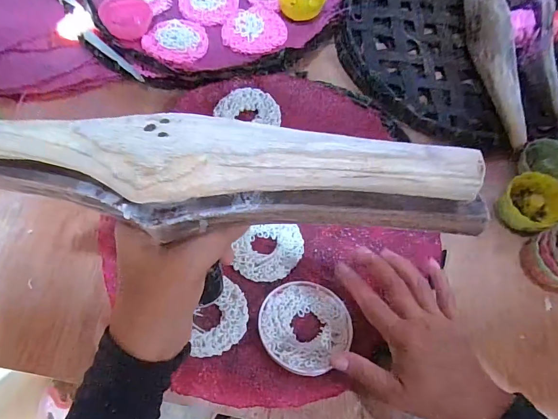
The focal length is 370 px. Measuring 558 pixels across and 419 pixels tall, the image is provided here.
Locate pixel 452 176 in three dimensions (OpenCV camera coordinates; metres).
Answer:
(0.068, -0.013, 0.157)

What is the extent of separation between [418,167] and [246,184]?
7.3 centimetres

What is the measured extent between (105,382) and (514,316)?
1.275ft

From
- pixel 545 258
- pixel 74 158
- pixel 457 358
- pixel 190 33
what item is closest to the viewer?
pixel 74 158

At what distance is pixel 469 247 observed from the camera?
0.421 meters

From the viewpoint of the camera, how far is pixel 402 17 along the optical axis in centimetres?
55.6

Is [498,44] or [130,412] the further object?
[498,44]

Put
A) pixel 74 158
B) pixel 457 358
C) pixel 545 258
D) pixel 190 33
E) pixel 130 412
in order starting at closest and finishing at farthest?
1. pixel 74 158
2. pixel 130 412
3. pixel 457 358
4. pixel 545 258
5. pixel 190 33

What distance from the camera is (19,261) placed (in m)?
0.364

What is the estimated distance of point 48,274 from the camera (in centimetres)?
36.4

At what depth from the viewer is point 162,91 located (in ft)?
1.565

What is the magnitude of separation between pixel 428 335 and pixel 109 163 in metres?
0.273

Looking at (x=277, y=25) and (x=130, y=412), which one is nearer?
(x=130, y=412)

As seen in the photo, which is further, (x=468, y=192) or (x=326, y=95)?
(x=326, y=95)

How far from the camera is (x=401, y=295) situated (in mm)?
322

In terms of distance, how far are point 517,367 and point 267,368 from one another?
242 millimetres

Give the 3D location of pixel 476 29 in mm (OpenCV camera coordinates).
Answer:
(242, -223, 505)

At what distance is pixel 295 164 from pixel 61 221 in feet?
1.107

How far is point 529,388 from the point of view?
0.359m

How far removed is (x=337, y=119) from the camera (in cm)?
46.4

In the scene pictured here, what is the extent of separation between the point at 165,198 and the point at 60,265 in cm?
28.0

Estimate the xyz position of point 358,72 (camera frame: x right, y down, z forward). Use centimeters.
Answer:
(9.9, -17.4, 49.8)

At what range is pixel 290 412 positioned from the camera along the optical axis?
0.328 m
